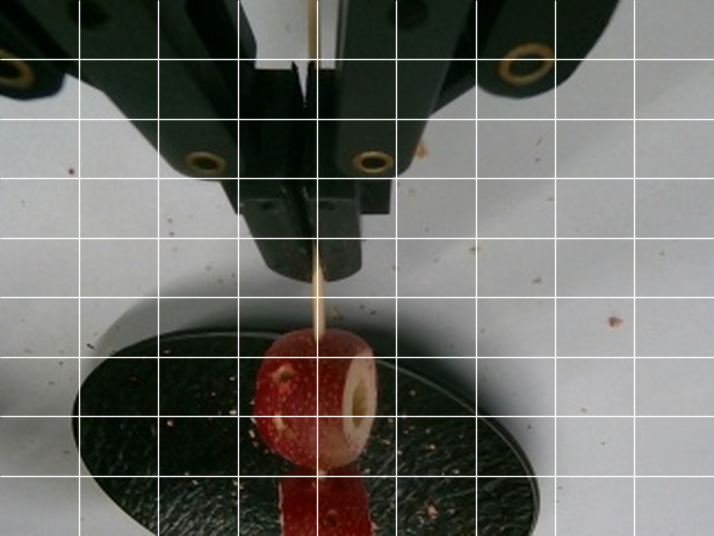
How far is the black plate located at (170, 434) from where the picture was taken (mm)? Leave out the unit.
224
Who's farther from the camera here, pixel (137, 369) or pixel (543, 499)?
pixel (543, 499)
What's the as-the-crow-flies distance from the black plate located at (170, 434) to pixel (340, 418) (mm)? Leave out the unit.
165
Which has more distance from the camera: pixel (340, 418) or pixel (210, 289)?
pixel (210, 289)
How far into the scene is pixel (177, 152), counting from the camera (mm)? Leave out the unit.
69
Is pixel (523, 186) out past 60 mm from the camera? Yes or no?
Yes.
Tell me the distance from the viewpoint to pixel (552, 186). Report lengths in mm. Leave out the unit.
137
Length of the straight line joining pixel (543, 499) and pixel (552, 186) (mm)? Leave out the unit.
167
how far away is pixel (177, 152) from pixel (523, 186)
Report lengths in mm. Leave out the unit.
101
